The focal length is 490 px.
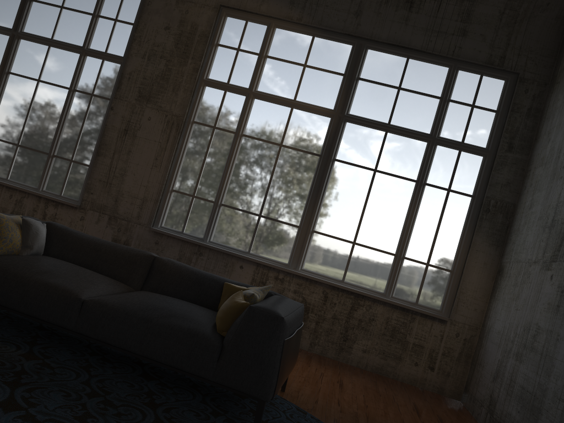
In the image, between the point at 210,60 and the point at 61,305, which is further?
the point at 210,60

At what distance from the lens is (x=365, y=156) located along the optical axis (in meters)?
6.71

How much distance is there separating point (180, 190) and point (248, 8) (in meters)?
2.80

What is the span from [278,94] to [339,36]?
1.16 metres

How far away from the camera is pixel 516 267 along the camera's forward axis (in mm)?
5630

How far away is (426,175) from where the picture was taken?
657cm

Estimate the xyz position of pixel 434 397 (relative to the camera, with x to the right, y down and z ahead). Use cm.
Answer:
(189, 210, 603)

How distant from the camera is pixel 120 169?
7085mm

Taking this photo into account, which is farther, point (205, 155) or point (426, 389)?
point (205, 155)

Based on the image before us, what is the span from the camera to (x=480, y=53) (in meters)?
6.54

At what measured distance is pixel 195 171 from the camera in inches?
276

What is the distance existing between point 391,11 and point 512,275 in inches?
153

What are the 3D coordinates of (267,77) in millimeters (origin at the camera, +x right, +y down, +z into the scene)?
(-201, -2133, 6975)

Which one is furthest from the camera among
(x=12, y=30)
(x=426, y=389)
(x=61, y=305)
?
(x=12, y=30)

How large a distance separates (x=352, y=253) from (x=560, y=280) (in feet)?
8.93

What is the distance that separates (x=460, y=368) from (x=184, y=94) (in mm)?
5317

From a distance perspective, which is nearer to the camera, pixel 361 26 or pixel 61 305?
pixel 61 305

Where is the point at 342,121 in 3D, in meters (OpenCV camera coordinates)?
(0.83, -1.46, 6.75)

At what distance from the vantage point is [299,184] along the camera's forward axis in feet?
22.3

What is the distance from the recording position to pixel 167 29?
23.5 ft

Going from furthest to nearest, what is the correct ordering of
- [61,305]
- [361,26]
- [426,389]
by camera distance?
[361,26]
[426,389]
[61,305]

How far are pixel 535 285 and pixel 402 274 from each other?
6.08ft

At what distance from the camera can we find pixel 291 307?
3894 mm
